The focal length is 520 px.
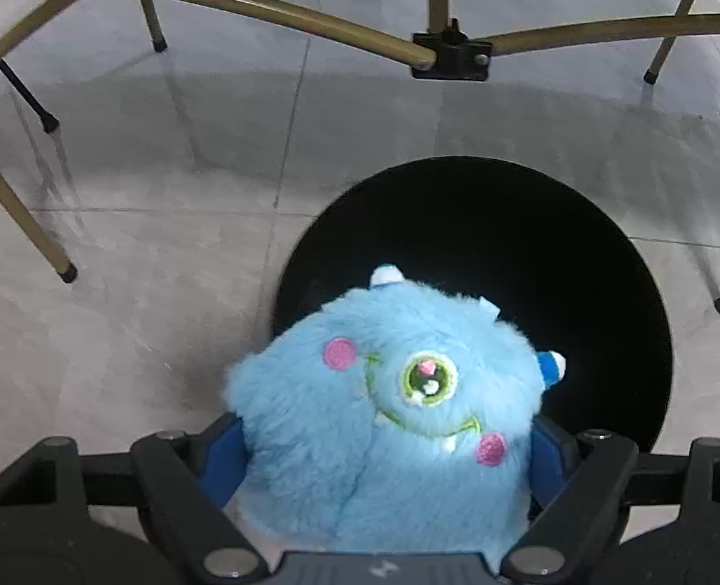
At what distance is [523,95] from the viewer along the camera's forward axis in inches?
28.43

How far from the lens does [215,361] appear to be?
54.5 centimetres

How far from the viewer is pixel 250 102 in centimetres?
70.9

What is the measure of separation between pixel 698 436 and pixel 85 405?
2.302 ft

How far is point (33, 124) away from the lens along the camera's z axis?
2.331 feet

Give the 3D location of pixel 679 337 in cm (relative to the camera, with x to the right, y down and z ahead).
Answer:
(39.1, 5.7, 55.6)

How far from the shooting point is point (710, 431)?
1.650 ft

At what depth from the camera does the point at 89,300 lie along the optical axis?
575 mm

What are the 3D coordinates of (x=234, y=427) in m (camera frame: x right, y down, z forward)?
(-0.031, 0.034, 0.125)

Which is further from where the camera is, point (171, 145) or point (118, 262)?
point (171, 145)

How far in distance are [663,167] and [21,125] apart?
3.359 feet

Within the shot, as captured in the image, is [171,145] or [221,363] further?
[171,145]

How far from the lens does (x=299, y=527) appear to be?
12.5cm

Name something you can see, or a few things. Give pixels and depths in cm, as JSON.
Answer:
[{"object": "blue plush monster", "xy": [389, 410], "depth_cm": 12.7}]

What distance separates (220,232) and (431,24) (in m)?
0.390

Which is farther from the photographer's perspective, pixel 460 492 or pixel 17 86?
pixel 17 86

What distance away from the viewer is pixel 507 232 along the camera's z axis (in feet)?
1.158

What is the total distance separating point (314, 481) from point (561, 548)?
0.073 metres
